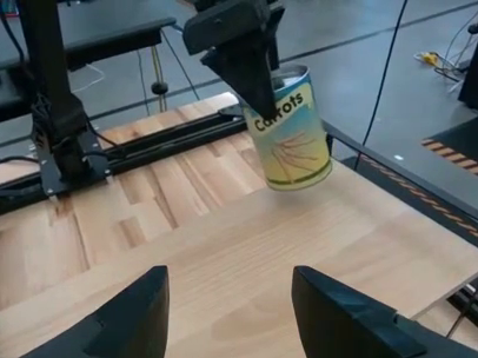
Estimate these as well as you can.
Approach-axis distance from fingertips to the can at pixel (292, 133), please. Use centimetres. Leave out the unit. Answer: 25.3
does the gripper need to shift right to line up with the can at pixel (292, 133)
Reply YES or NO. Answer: YES
